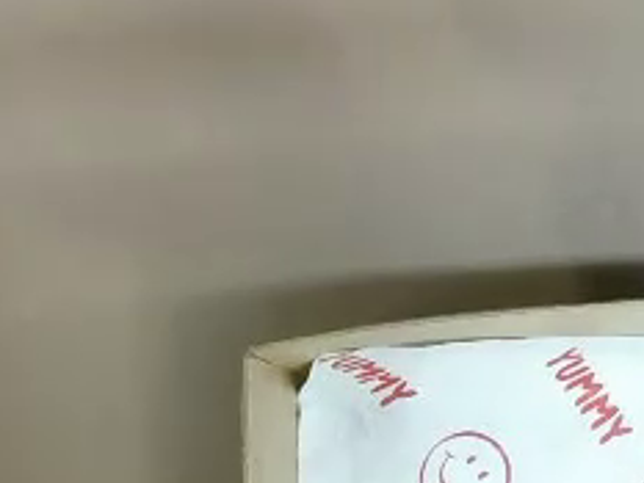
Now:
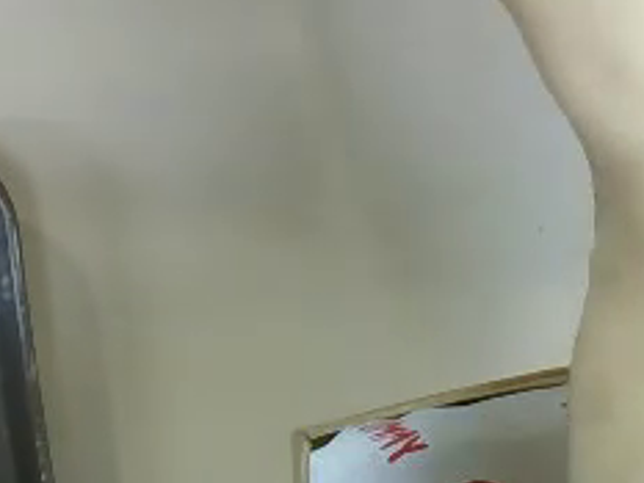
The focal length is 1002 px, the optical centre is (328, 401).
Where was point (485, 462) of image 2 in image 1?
moved
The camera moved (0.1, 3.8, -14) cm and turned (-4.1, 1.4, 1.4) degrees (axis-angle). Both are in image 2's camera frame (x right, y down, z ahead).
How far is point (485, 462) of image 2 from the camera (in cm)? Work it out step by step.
In image 1: it moved, so can't triangulate
Depth ≈ 15.6 cm
